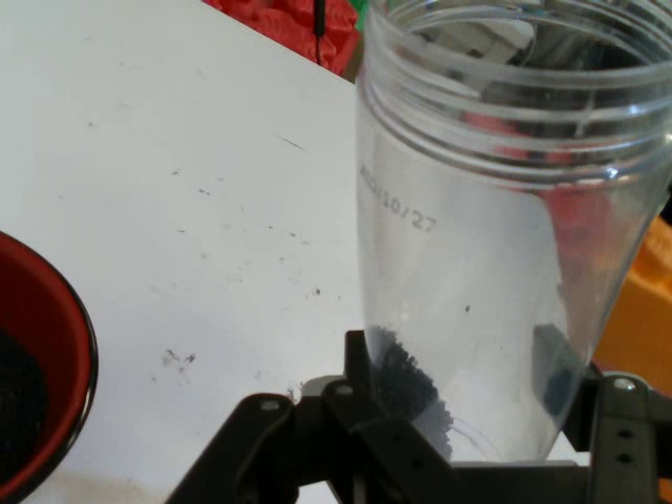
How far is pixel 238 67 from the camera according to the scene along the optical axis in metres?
0.617

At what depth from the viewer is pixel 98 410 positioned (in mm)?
322

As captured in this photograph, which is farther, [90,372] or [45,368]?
[45,368]

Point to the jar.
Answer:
[494, 242]

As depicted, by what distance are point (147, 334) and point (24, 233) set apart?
0.096m

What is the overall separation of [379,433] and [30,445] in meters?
0.217

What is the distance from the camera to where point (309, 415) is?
0.449 feet

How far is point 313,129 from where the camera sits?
0.598 m

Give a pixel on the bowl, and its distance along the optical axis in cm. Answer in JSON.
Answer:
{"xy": [41, 390], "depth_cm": 28.6}

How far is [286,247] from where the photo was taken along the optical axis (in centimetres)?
46.6

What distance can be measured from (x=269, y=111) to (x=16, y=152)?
23.1cm

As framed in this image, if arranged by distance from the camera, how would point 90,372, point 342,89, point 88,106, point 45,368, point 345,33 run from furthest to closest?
point 345,33
point 342,89
point 88,106
point 45,368
point 90,372

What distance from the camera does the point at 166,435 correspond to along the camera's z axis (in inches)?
12.89

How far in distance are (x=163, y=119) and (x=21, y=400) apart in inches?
11.08

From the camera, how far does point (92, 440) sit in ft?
1.019

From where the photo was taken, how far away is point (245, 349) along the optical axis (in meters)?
0.387

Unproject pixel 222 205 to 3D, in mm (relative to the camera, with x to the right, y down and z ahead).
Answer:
(-84, -35, 468)

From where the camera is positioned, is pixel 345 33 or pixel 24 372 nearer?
pixel 24 372

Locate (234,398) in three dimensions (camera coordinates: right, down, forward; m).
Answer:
(-0.057, 0.083, 0.359)
